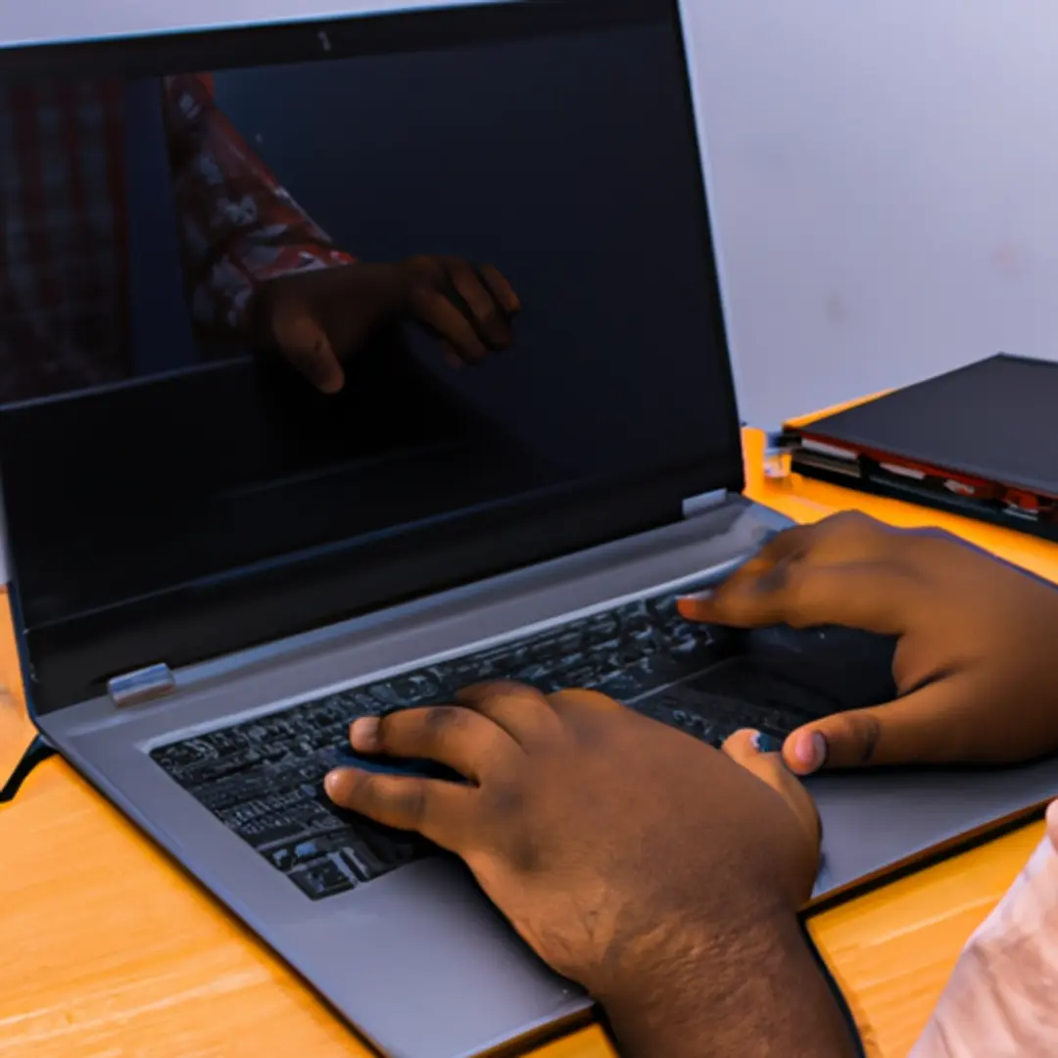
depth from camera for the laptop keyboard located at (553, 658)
Depth: 82.2 centimetres.
